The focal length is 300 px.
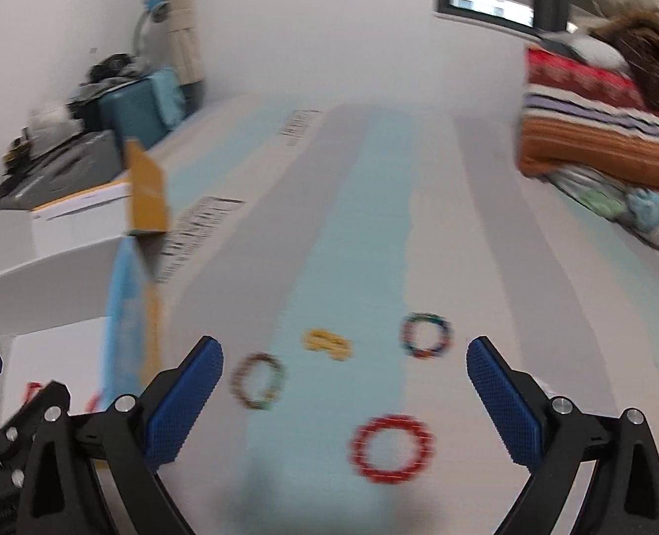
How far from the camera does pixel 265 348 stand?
333 mm

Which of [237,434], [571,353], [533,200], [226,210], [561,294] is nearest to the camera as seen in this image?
[237,434]

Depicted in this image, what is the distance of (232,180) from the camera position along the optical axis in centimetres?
66.5

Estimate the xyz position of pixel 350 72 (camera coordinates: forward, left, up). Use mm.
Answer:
(980, -70, 742)

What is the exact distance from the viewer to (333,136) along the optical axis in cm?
84.3

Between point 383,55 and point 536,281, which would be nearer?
point 536,281

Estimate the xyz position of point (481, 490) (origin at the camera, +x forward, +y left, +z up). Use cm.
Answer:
(20.1, -13.8, -21.3)

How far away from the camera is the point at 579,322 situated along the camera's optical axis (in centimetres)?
33.2

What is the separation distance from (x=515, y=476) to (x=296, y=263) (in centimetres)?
39.6

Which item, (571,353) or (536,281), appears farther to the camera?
(536,281)

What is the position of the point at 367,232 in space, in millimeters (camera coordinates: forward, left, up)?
(503, -64, 58)

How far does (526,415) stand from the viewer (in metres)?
0.062

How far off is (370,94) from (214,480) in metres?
1.208

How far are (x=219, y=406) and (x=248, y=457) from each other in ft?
0.207

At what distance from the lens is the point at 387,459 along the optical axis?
0.239 m

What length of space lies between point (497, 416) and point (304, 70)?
4.079ft

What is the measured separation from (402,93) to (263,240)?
885 millimetres

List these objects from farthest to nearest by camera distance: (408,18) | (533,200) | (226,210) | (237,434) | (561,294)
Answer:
(408,18)
(533,200)
(226,210)
(561,294)
(237,434)

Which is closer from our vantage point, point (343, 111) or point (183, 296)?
point (183, 296)

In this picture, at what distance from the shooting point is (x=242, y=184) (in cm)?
64.8

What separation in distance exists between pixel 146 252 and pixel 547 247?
2.441ft

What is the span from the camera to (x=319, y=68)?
38.91 inches

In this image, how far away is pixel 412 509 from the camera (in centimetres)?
19.9
